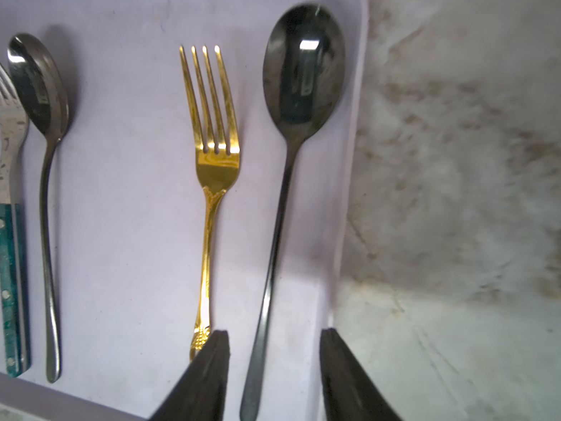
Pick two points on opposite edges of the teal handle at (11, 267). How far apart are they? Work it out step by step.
Actual size ≈ 11.4 cm
Edge pixels: (7, 204), (18, 375)
Size in pixels = √((18 - 7)² + (375 - 204)²) = 171 px
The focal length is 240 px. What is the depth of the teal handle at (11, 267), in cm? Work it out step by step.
Depth = focal length · actual size / size in pixels = 240 · 11.4 / 171 = 16.0 cm
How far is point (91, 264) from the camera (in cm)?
16.0
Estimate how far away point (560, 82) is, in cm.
10.9
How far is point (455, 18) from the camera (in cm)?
11.5
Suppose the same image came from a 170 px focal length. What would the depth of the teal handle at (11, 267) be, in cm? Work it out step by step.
Depth = focal length · actual size / size in pixels = 170 · 11.4 / 171 = 11.3 cm
